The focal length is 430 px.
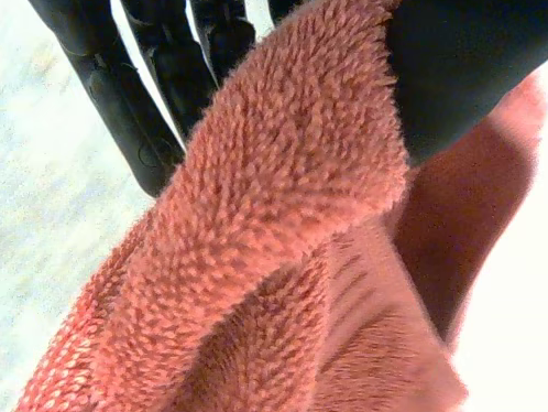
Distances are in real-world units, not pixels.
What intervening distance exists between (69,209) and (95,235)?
39 mm

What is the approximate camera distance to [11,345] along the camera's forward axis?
472 mm

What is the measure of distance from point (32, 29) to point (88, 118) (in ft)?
0.367

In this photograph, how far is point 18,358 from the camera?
47.4 cm

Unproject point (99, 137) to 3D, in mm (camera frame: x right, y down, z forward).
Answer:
(-199, -79, 491)

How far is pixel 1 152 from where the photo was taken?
18.24 inches

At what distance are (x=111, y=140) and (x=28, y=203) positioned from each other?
0.112m

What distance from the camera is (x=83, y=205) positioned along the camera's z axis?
1.602 feet

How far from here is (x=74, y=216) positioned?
1.595 feet

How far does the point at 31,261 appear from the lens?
475 millimetres

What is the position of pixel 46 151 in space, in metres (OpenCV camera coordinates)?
(-0.251, -0.060, 0.476)

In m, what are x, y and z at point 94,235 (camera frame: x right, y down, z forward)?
(-0.204, 0.033, 0.492)

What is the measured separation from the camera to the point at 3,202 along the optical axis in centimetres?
46.5

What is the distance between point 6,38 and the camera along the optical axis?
18.15 inches

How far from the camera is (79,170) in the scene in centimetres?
48.6
